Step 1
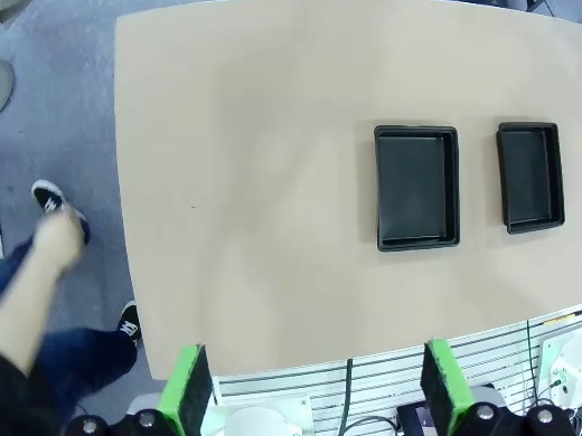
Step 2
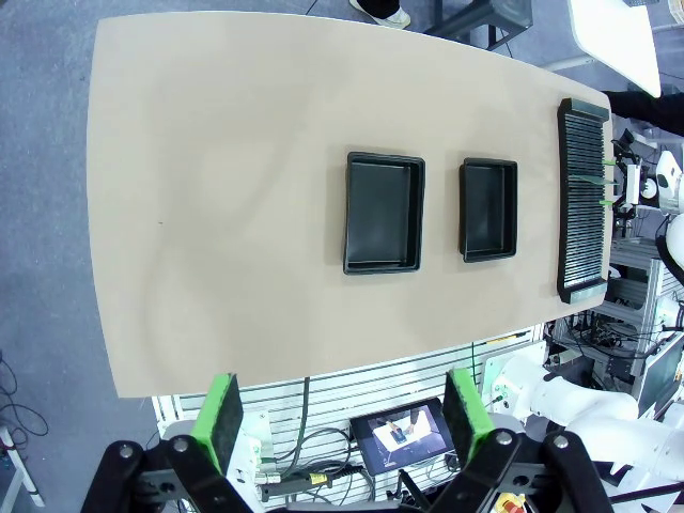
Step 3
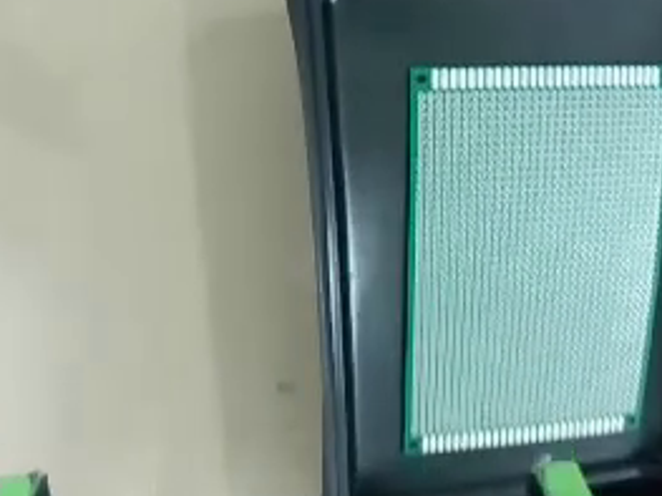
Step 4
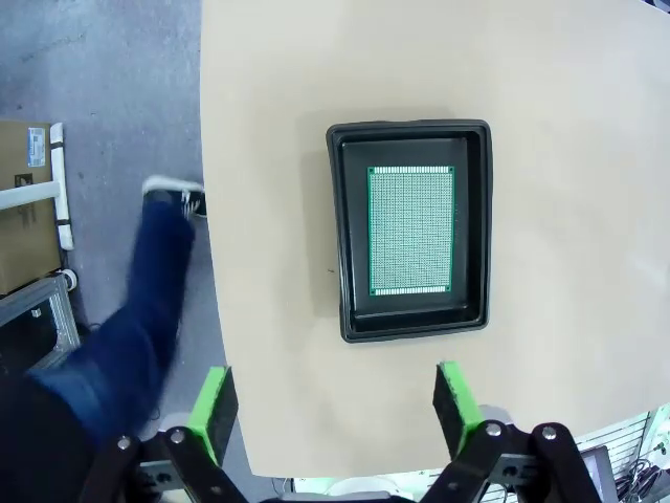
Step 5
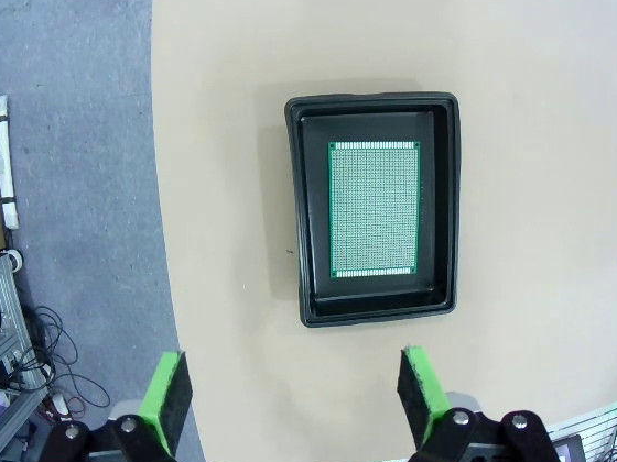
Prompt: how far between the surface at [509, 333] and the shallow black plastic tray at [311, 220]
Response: 0.25 meters

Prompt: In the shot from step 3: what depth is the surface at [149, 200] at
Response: 0.24 meters

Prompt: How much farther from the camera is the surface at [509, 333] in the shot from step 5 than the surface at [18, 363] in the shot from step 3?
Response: 0.13 meters

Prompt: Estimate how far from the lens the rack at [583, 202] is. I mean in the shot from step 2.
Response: 0.80 meters

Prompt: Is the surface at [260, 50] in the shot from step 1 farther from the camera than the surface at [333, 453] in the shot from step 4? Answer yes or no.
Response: yes

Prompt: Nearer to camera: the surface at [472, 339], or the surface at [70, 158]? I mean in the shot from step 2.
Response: the surface at [472, 339]

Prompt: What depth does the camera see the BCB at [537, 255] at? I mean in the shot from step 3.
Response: 0.26 meters

